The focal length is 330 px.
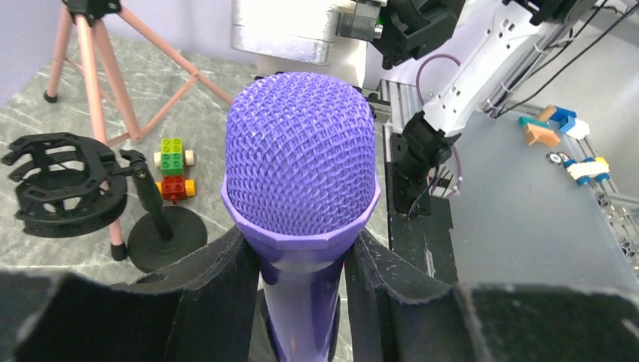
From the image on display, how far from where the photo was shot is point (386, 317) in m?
0.050

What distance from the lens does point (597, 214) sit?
2.319 feet

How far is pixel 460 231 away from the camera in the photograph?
23.76 inches

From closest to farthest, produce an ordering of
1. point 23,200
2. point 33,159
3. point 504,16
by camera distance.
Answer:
point 23,200 → point 33,159 → point 504,16

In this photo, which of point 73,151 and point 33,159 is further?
point 73,151

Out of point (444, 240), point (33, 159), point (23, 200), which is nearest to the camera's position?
point (23, 200)

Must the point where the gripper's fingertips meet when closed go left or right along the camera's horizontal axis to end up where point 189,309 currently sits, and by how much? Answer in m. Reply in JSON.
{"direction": "left", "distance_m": 0.016}

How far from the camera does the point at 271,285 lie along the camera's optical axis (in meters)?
0.132

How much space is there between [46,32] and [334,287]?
0.816 m

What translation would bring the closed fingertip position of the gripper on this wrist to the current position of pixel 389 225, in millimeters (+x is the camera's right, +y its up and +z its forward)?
(134, -59, 436)

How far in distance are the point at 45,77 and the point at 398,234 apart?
735 millimetres

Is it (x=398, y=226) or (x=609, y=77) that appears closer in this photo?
(x=398, y=226)

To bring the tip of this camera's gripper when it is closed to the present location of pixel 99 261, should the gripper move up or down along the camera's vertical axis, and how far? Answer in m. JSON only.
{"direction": "down", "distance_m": 0.093}

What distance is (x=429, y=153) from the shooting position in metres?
0.545

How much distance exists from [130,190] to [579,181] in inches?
37.14

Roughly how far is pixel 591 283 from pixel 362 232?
0.707m

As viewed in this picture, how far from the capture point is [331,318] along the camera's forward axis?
0.155 m

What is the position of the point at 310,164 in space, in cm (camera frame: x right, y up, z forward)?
(-0.2, 0.5, 8.9)

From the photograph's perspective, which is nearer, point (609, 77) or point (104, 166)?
point (104, 166)

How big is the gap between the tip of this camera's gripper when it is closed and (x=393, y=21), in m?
0.170

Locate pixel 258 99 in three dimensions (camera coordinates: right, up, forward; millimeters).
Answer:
(-17, 23, 90)

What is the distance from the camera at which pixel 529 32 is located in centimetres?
39.1

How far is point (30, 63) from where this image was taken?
0.614 meters

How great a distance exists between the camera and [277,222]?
9.9 cm

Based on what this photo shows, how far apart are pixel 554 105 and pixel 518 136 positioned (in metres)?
0.178

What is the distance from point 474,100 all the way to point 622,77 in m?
0.660

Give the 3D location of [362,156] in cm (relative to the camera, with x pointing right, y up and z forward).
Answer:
(1.3, 0.8, 9.6)
